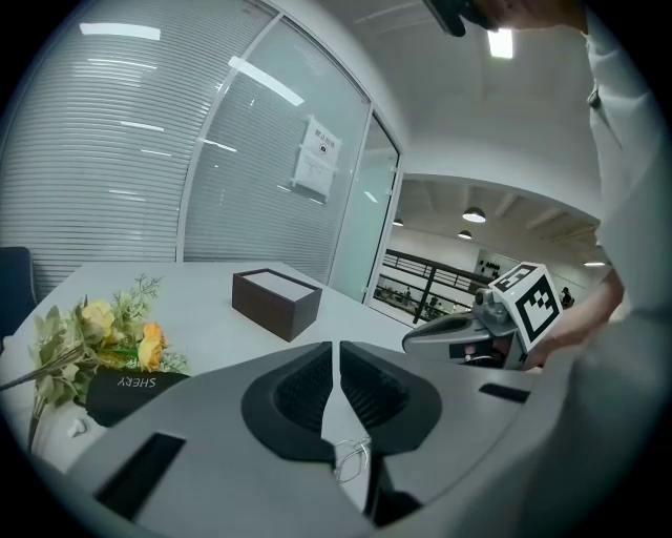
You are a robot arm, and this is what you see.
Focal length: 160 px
### does the camera sit more than 10 in from the spot at column 190, row 272
Format: JSON
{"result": true}

### Who is nearer to the camera, the spot at column 449, row 180 or the spot at column 227, row 252? Format: JSON
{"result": "spot at column 227, row 252"}

### How long would a straight line from the spot at column 227, row 252 to the spot at column 334, row 220 be? (Unit: inches) Format: JSON
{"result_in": 33.5}

### Find the distance between the spot at column 392, row 178 and the spot at column 449, row 180. (Unit: inches) Format: JSON
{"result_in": 33.9}

